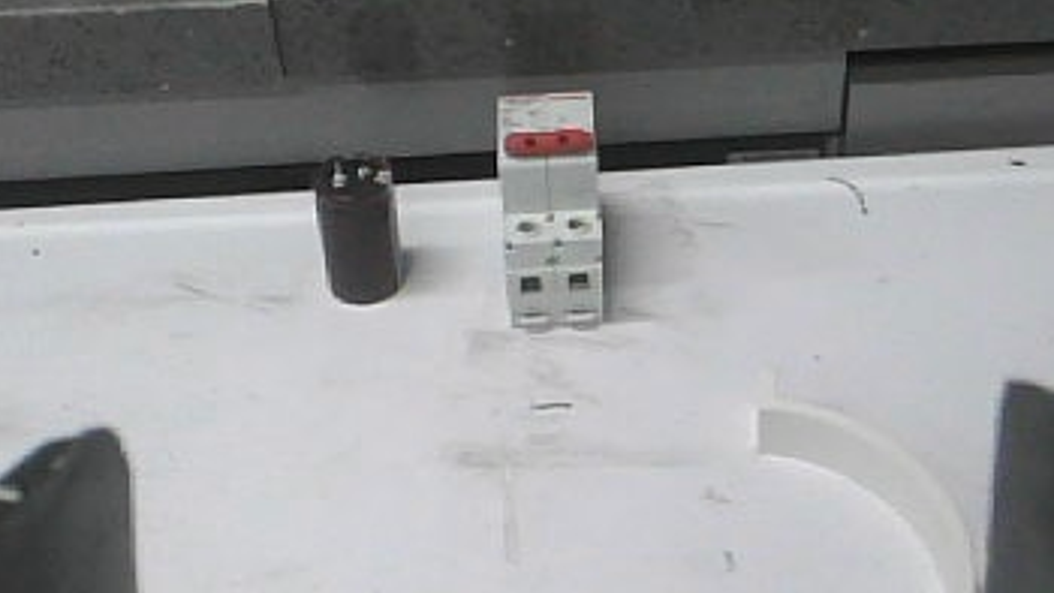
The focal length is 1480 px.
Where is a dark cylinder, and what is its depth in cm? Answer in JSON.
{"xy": [350, 185], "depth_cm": 53.6}
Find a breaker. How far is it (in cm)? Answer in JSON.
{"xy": [543, 155], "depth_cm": 51.7}
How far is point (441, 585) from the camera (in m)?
0.452
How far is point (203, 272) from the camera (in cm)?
58.1
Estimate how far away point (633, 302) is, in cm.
55.3
